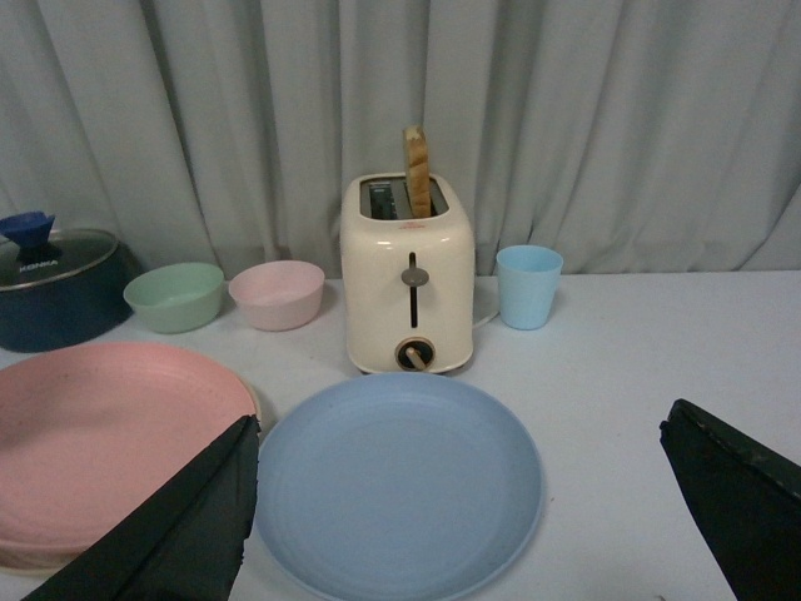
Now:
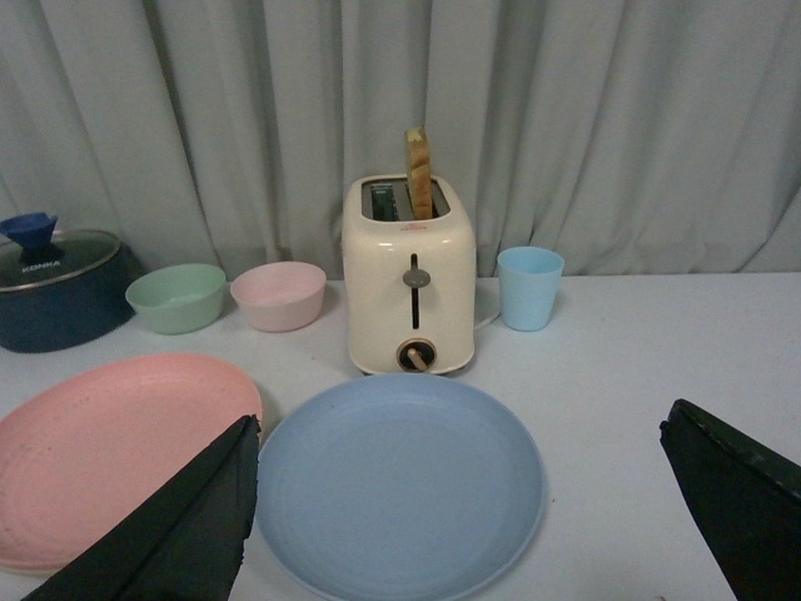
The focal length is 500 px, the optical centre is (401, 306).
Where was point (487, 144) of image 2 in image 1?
[486, 142]
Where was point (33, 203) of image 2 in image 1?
[30, 202]
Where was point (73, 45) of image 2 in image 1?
[69, 43]
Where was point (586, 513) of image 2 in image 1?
[585, 513]
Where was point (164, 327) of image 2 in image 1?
[162, 326]
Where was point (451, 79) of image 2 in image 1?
[449, 77]
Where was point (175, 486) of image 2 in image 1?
on the gripper
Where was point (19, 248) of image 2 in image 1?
[16, 247]
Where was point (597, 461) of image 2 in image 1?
[596, 460]
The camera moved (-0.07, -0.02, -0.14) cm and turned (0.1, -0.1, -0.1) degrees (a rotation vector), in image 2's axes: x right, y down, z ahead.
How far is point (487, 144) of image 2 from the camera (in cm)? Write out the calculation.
In image 1: (486, 142)
Lens distortion: small
Without the rotation = (486, 142) rotated by (-0.1, 0.1, 0.1) degrees = (487, 143)
Disparity in y = 143 − 144 = -1 px, too small to triangulate
Estimated depth ≈ 61.3 cm
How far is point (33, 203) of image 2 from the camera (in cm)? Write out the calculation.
In image 1: (30, 202)
Lens distortion: small
Without the rotation = (30, 202) rotated by (-0.1, 0.1, 0.1) degrees = (32, 202)
Disparity in x = 32 − 33 = -1 px, too small to triangulate
Estimated depth ≈ 65.5 cm
